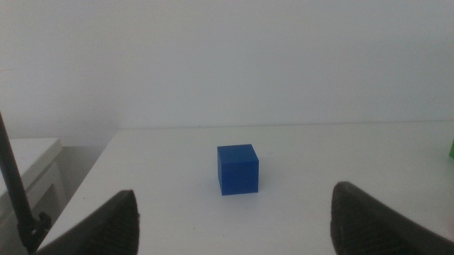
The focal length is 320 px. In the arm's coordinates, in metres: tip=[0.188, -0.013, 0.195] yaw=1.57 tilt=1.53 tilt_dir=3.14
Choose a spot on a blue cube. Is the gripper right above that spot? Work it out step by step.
Blue cube: at (237, 169)
Going straight down, the gripper lands: below the picture
Gap right in the picture: about 0.012 m
Gap up in the picture: about 0.285 m
Picture right, in the arm's axes = (cos(yaw), sin(yaw)) = (cos(1.57), sin(1.57)) = (0.001, 1.000)
Picture up, in the arm's axes = (-sin(yaw), cos(yaw)) = (-1.000, 0.001)
Move = gap right * picture right + gap up * picture up = 0.012 * (0.001, 1.000) + 0.285 * (-1.000, 0.001) = (-0.285, 0.012) m
Target = tip + move = (0.188, -0.013) + (-0.285, 0.012) = (-0.097, -0.001) m
Length of the move = sqrt((-0.285)^2 + 0.012^2) = 0.285 m
Lined up (within 0.02 m)? 0.285 >= 0.02, so no
